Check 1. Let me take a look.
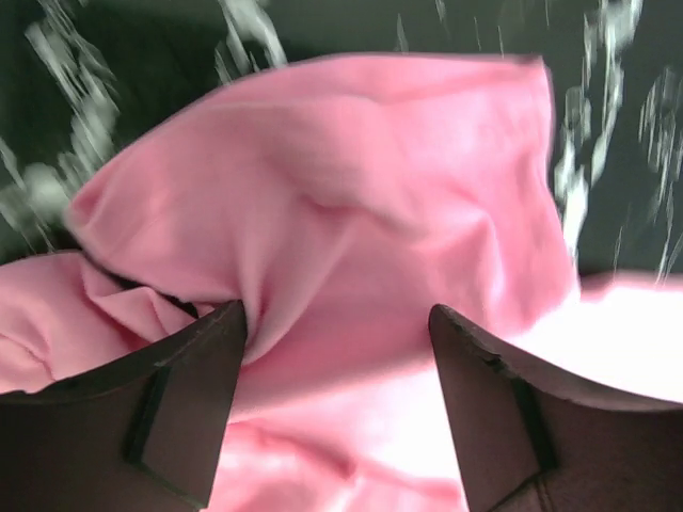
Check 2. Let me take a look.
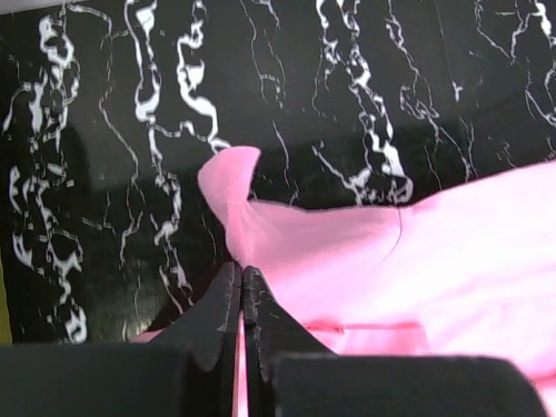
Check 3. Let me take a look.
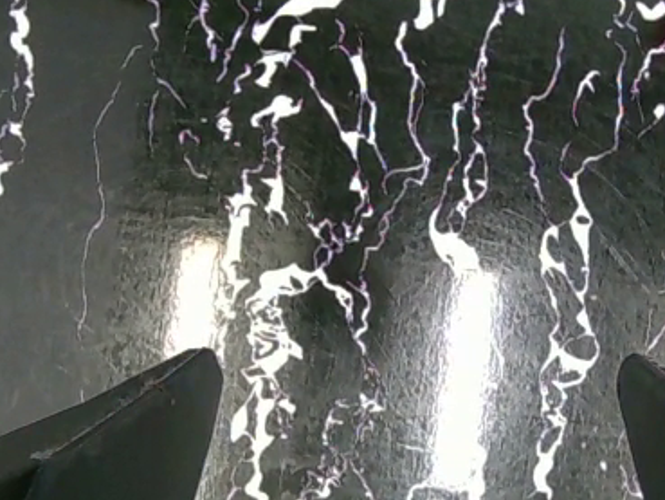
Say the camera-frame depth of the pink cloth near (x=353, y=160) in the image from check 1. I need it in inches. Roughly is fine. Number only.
5
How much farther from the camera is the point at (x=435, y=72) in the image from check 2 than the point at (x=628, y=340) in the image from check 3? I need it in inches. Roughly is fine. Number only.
2
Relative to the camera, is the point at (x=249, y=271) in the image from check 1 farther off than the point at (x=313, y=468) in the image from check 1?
no
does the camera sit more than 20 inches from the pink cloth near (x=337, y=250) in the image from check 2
no
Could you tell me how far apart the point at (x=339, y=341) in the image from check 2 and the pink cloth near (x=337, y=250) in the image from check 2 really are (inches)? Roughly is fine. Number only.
3
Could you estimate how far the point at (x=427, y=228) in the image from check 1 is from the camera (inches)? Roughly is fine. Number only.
6
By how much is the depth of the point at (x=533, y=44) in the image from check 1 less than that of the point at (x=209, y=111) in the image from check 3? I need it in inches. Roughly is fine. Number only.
7
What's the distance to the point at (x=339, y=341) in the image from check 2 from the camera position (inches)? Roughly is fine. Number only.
13
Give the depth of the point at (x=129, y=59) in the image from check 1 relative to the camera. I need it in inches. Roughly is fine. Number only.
5
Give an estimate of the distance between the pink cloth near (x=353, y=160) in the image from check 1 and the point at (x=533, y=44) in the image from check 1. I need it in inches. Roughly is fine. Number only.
3
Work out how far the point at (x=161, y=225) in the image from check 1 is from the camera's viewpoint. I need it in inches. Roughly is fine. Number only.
5
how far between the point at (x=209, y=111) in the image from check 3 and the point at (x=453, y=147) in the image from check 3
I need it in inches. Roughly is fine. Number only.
4
